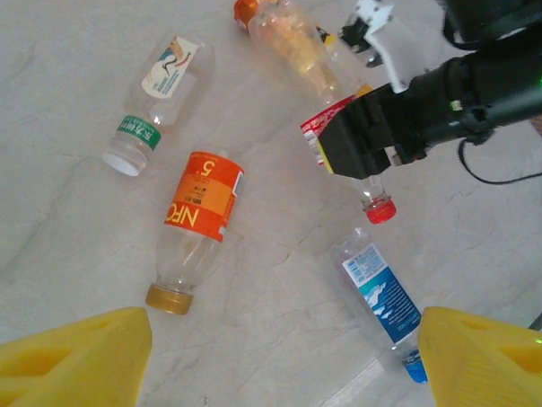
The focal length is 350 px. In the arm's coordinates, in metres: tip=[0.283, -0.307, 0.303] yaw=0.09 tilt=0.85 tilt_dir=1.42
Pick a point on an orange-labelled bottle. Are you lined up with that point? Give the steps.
Orange-labelled bottle: at (200, 214)
Going straight down, the gripper lands at: (210, 327)
Gap right in the picture ≈ -0.018 m
Gap up in the picture ≈ 0.097 m
Picture right, in the arm's axes = (cos(yaw), sin(yaw)) = (cos(0.09), sin(0.09)) = (0.996, 0.090)
Picture up, in the arm's axes = (-sin(yaw), cos(yaw)) = (-0.090, 0.996)
Move = gap right × picture right + gap up × picture up = -0.018 × (0.996, 0.090) + 0.097 × (-0.090, 0.996) = (-0.027, 0.095) m
New position = tip + move = (0.283, -0.307) + (-0.027, 0.095) = (0.256, -0.212) m
Length of the move = √((-0.027)² + 0.095²) = 0.099 m
Lined up (within 0.02 m)? 0.099 ≥ 0.02, so no
